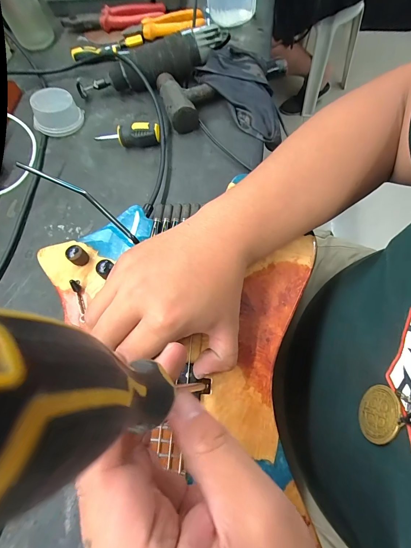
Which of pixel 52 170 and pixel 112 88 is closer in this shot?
pixel 52 170

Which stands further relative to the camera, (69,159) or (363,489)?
(69,159)

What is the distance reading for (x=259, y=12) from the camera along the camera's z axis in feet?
1.740

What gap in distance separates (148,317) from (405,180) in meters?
0.306

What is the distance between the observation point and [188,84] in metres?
0.478

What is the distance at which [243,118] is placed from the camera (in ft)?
1.389

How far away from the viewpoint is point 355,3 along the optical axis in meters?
1.062

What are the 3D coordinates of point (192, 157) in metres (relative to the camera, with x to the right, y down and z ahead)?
(-0.018, -0.172, 0.416)

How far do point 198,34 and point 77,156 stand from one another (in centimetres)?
26.9

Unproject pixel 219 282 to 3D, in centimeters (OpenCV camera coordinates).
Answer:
(1.2, 0.7, 22.7)

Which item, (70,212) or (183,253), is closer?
(183,253)

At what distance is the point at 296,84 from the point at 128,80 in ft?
4.057

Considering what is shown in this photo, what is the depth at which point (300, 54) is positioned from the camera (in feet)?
3.857

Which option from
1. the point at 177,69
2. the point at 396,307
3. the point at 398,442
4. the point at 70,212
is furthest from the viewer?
the point at 177,69

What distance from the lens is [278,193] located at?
249mm

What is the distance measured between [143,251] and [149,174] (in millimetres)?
215

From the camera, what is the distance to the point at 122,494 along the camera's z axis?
105 mm

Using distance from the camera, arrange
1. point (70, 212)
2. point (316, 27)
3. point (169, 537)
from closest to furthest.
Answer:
point (169, 537)
point (70, 212)
point (316, 27)

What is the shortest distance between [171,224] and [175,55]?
31.1 cm

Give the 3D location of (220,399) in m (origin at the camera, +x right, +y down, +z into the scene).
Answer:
(0.014, 0.111, 0.253)

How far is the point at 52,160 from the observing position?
43.6cm

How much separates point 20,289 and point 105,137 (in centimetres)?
24.8

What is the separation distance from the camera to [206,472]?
0.124 metres
